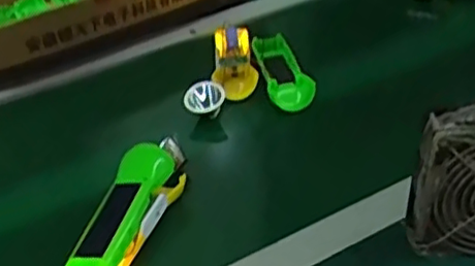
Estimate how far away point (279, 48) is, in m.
0.811
